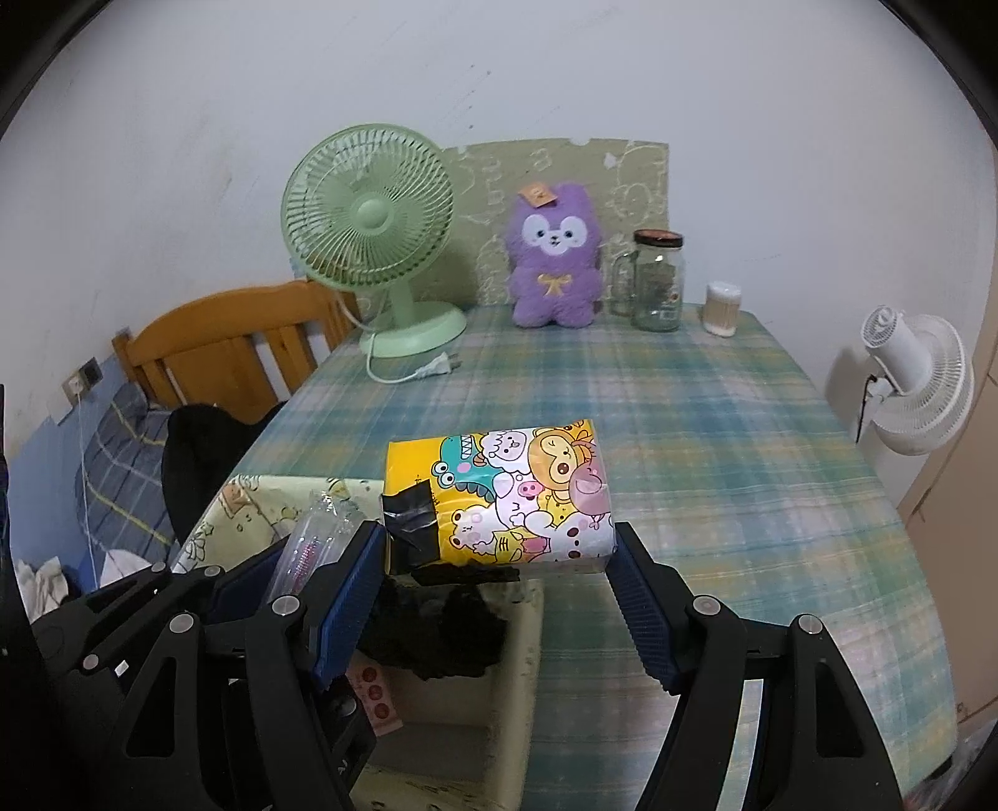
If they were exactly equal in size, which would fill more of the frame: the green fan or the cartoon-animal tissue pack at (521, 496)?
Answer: the cartoon-animal tissue pack
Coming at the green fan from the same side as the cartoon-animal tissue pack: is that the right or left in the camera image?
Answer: right
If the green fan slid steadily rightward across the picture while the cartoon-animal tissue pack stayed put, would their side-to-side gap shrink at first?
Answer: yes
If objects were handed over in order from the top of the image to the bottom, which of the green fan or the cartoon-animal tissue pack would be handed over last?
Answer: the cartoon-animal tissue pack
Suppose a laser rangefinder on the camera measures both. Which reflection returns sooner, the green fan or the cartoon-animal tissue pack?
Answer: the cartoon-animal tissue pack
